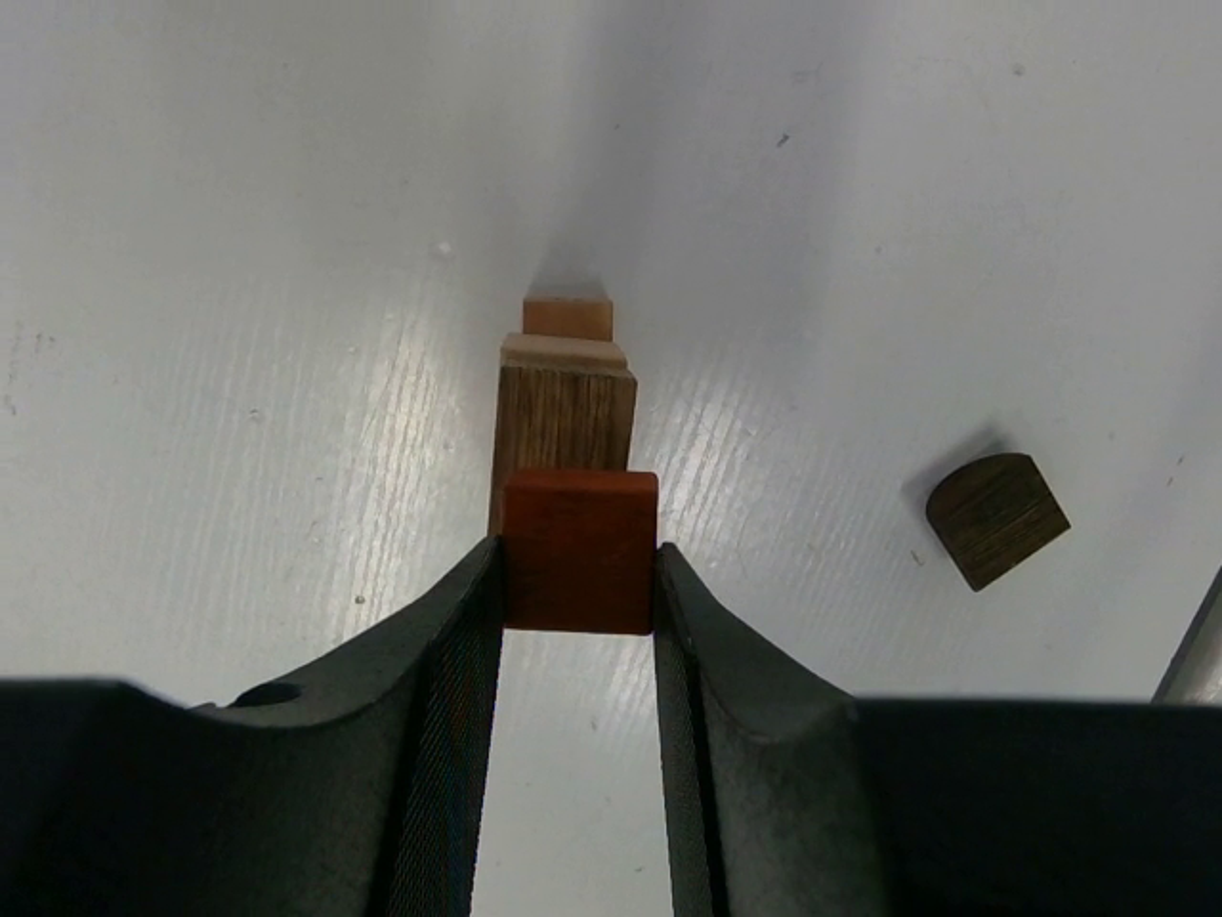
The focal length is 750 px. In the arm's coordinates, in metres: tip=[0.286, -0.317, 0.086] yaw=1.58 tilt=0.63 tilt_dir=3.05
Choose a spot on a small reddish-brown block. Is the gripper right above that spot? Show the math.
Small reddish-brown block: pixel (579, 533)
Spot straight below the gripper: (578, 552)
Gap right in the image ≈ 0.000 m
Gap up in the image ≈ 0.006 m
Image right, in the arm's axes = (cos(yaw), sin(yaw)) = (cos(1.58), sin(1.58)) = (-0.009, 1.000)
Image up, in the arm's axes = (-sin(yaw), cos(yaw)) = (-1.000, -0.009)
Move = gap right × image right + gap up × image up = 0.000 × (-0.009, 1.000) + 0.006 × (-1.000, -0.009) = (-0.006, 0.000) m
New position = tip + move = (0.286, -0.317) + (-0.006, 0.000) = (0.280, -0.317) m
Distance to move = √((-0.006)² + 0.000²) = 0.006 m
Lined up (within 0.02 m)? 0.006 < 0.02, so yes
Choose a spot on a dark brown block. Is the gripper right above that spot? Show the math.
Dark brown block: pixel (995, 511)
Spot straight below the gripper: (578, 552)
Gap right in the image ≈ 0.126 m
Gap up in the image ≈ -0.014 m (as if seen from straight overhead; perspective puts the point's pixel above the landing spot)
Image right, in the arm's axes = (cos(yaw), sin(yaw)) = (cos(1.58), sin(1.58)) = (-0.009, 1.000)
Image up, in the arm's axes = (-sin(yaw), cos(yaw)) = (-1.000, -0.009)
Move = gap right × image right + gap up × image up = 0.126 × (-0.009, 1.000) + (-0.014) × (-1.000, -0.009) = (0.013, 0.126) m
New position = tip + move = (0.286, -0.317) + (0.013, 0.126) = (0.299, -0.191) m
Distance to move = √(0.013² + 0.126²) = 0.127 m
Lined up (within 0.02 m)? 0.127 ≥ 0.02, so no
